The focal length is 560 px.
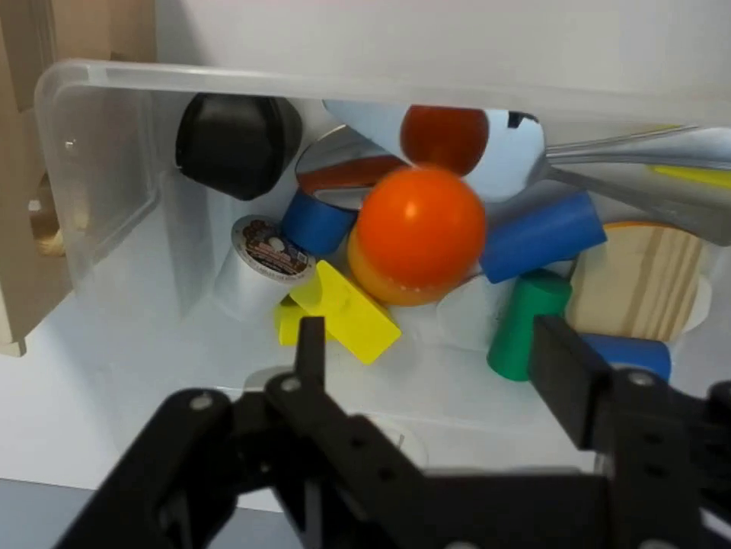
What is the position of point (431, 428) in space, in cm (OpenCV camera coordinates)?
(4.6, 10.9, 39.9)

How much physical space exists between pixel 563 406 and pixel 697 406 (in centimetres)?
3.0

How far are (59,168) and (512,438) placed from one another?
1.076 ft

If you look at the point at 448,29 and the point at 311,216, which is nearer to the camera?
the point at 448,29

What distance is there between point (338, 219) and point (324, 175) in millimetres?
28

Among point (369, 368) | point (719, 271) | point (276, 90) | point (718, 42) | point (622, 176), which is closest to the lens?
point (276, 90)

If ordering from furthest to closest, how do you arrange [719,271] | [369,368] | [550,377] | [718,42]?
1. [369,368]
2. [719,271]
3. [718,42]
4. [550,377]

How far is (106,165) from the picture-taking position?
0.223 meters

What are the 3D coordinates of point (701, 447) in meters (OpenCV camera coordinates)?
(0.068, 0.035, 0.118)

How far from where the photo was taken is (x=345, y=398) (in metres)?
0.387

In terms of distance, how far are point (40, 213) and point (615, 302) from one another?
0.966 feet

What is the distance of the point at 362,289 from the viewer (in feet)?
1.084

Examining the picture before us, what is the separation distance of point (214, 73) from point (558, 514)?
0.507 ft

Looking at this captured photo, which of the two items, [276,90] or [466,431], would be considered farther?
[466,431]

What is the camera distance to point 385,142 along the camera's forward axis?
27.1cm

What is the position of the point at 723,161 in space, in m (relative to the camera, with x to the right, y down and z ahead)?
(0.165, -0.052, 0.270)

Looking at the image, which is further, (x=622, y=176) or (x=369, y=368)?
(x=369, y=368)

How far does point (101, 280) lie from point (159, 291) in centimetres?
5.0

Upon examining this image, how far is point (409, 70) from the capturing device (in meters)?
0.279

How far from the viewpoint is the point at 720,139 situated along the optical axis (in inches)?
10.61

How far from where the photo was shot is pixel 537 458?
40.6cm

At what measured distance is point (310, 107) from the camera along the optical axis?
0.291m

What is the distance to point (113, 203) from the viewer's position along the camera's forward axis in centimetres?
23.4
